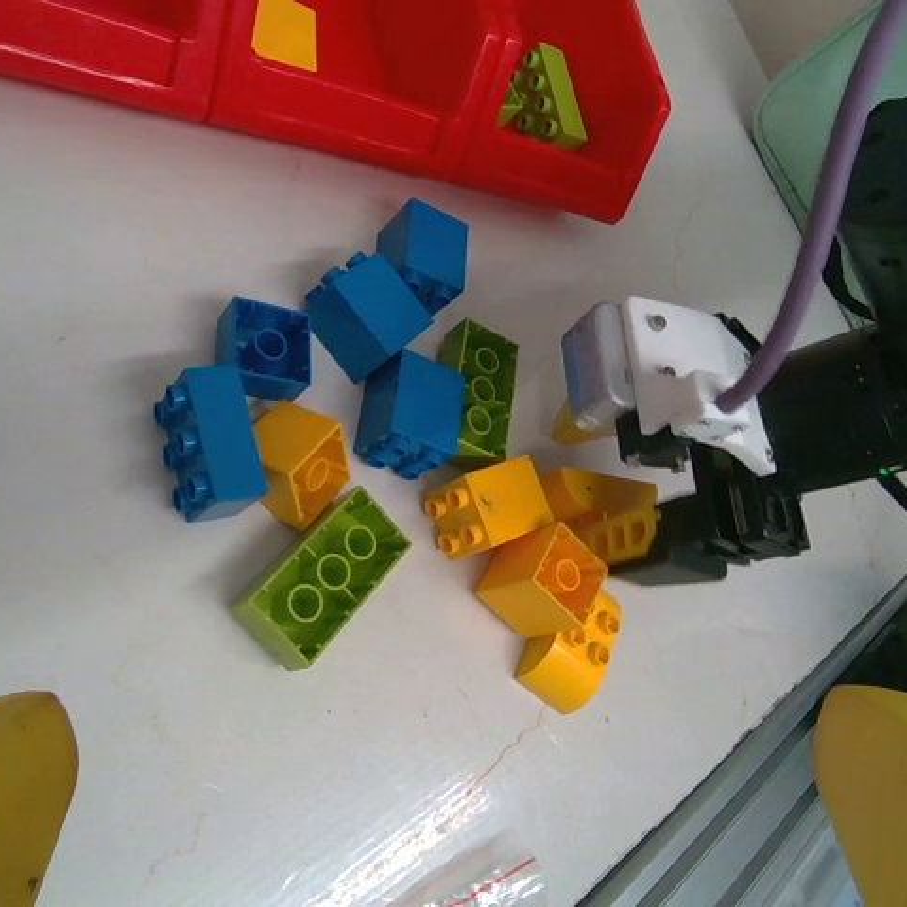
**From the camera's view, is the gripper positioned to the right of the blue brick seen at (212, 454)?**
yes

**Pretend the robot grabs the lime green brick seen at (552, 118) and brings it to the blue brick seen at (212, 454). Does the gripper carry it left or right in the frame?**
left

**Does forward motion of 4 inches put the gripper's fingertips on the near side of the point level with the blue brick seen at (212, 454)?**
yes

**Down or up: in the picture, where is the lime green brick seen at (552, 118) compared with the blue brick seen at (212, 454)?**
up

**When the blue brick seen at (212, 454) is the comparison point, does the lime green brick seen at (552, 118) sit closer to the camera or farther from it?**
farther

